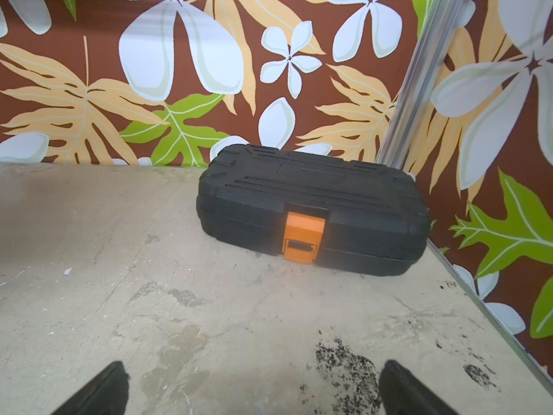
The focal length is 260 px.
The orange latch seen at (303, 230) sideways from the fingers: how far (cm)? Digits only. Count right as positive.
4.8
How far do the arm's fingertips sit from the black case seen at (257, 184) (cm)? Digits only.
20.7
If the end effector travels 32 cm straight along where it's pointed, does it stop short of the orange latch seen at (303, 230)?
No.
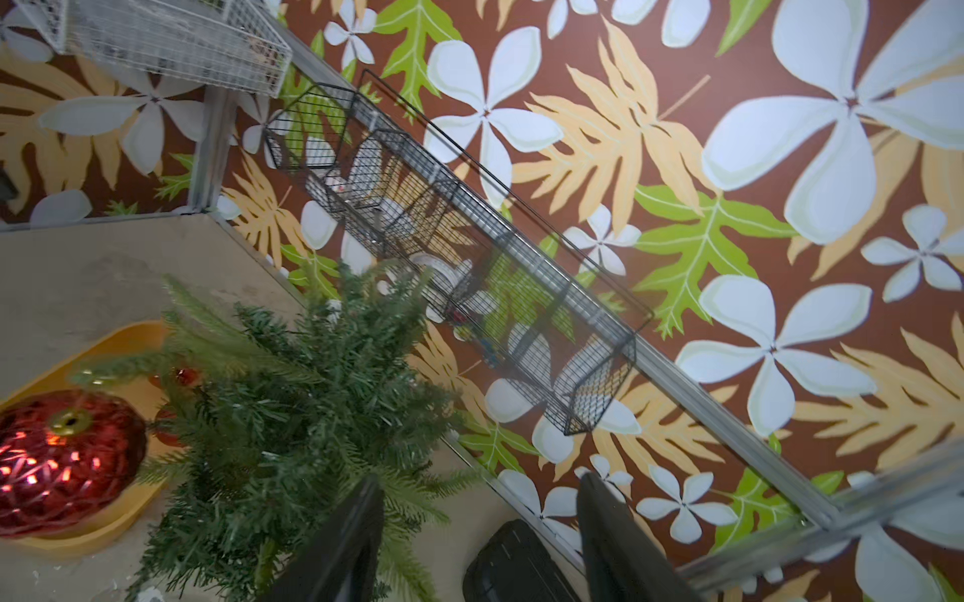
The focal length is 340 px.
The yellow tray seen at (78, 540) sideways from the fingers: how far (cm)? Digits only. Count right as positive.
-36.0
If the end effector travels 20 cm straight along where it's pointed, does it stop short of the yellow tray seen at (78, 540)?
No.
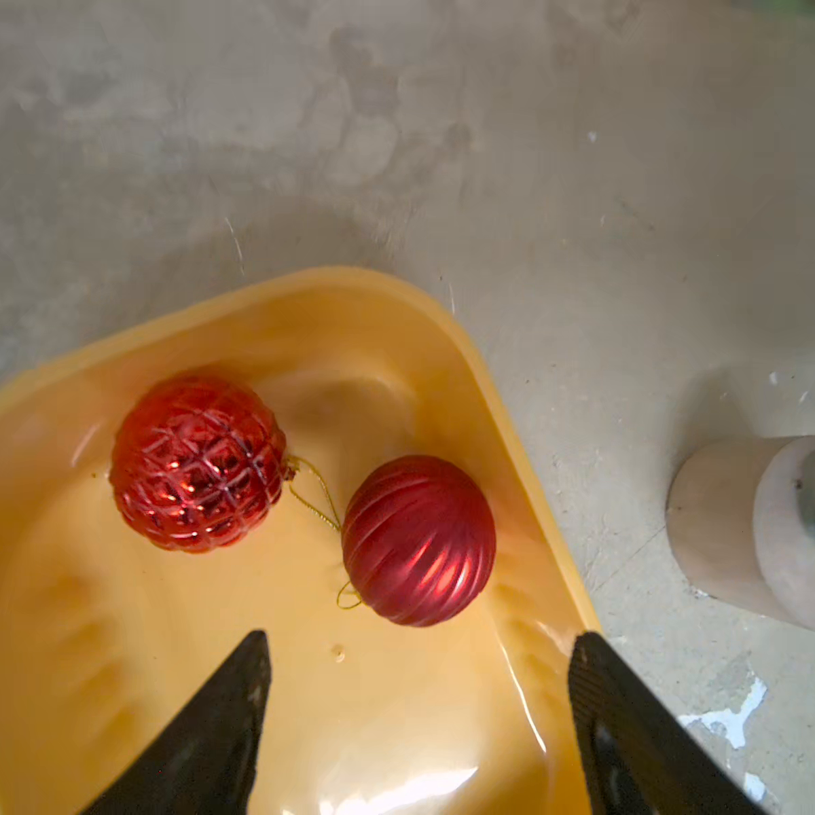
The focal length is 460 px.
The tray seen at (70, 629) sideways from the fingers: how far (cm)? Digits only. Use signs: + is right.
-12.0
If the end effector travels 3 cm straight along where it's pointed, does it stop short of the tray seen at (70, 629)?
Yes.
